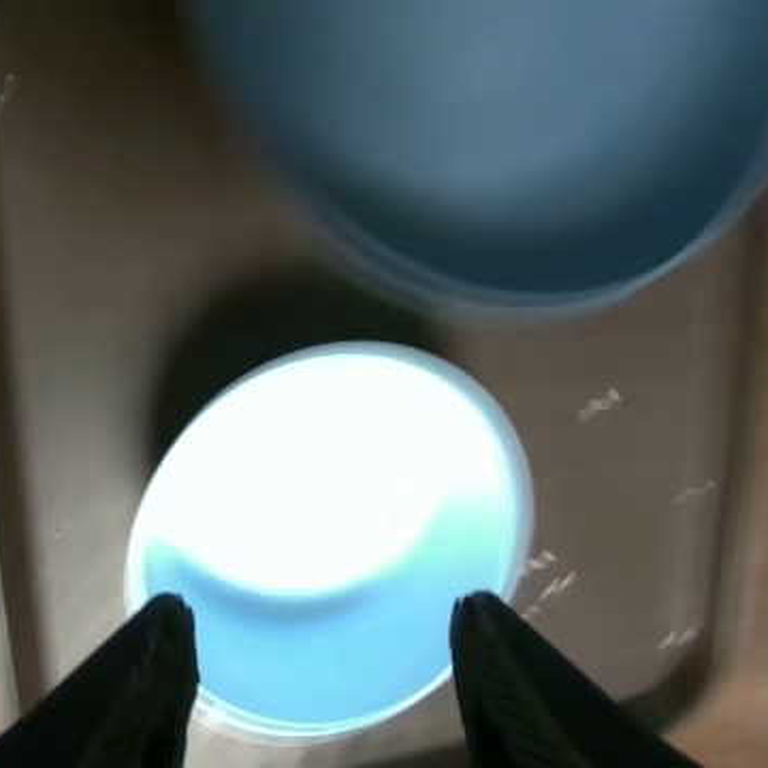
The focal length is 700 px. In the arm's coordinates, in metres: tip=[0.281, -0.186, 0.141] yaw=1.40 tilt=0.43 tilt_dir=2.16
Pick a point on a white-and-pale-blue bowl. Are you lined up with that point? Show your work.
White-and-pale-blue bowl: at (333, 523)
Where the gripper would land: (174, 417)
Gap right in the picture ≈ 0.057 m
Gap up in the picture ≈ -0.042 m
Picture right, in the arm's axes = (cos(yaw), sin(yaw)) = (cos(1.40), sin(1.40)) = (0.170, 0.985)
Picture up, in the arm's axes = (-sin(yaw), cos(yaw)) = (-0.985, 0.170)
Move = gap right * picture right + gap up * picture up = 0.057 * (0.170, 0.985) + (-0.042) * (-0.985, 0.170) = (0.051, 0.049) m
Target = tip + move = (0.281, -0.186) + (0.051, 0.049) = (0.332, -0.137) m
Length of the move = sqrt(0.051^2 + 0.049^2) = 0.071 m
Lined up (within 0.02 m)? 0.071 >= 0.02, so no
